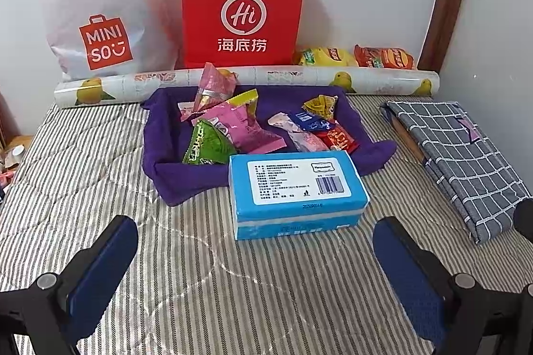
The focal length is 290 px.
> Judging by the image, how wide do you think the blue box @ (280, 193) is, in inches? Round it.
4 inches wide.
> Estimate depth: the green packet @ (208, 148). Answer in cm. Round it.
Somewhere near 36 centimetres.
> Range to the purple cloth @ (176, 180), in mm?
Maybe 361 millimetres.
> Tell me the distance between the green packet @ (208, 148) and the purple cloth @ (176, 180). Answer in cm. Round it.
I get 6 centimetres.
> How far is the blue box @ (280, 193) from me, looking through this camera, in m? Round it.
Looks like 0.32 metres.
